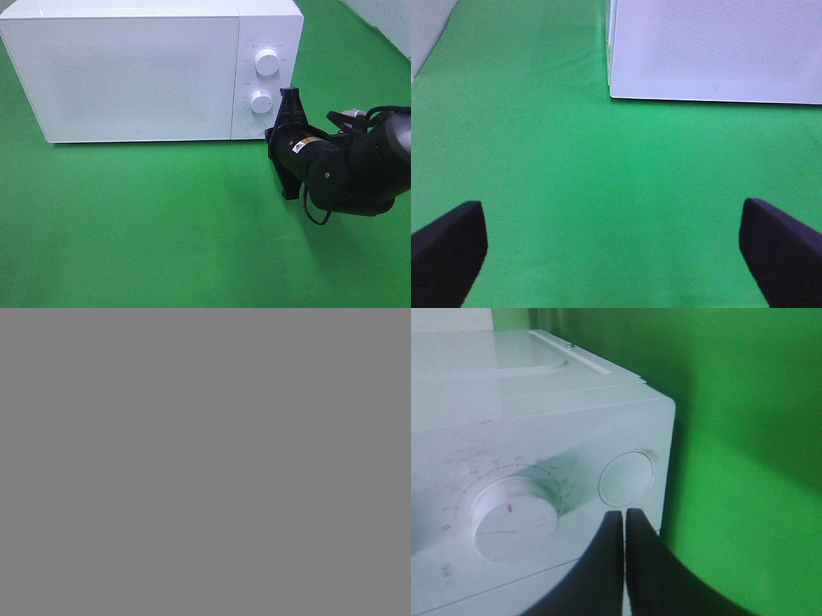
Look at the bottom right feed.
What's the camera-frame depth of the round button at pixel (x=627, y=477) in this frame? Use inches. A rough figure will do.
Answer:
7 inches
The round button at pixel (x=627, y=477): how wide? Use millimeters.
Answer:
36 millimeters
